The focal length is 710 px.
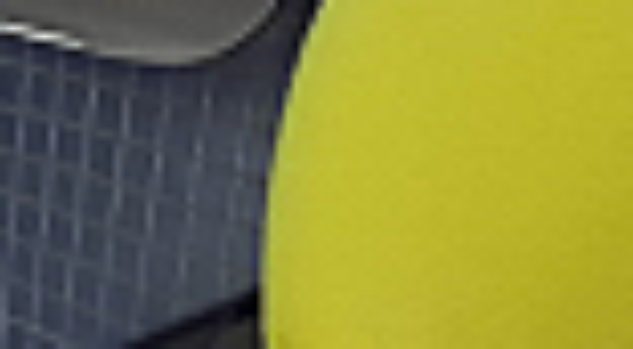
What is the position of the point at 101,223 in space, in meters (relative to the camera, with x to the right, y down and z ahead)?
(-0.236, 0.055, 0.816)

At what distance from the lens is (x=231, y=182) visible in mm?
728

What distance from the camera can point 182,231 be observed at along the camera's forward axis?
76.4 cm

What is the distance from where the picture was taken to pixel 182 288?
30.30 inches

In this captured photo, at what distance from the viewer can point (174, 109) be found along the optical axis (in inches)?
29.72

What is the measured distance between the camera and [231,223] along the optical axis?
28.82 inches

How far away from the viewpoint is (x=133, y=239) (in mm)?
796

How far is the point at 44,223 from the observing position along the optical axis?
0.859 metres

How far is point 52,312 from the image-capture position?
34.09 inches

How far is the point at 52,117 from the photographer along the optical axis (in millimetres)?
838
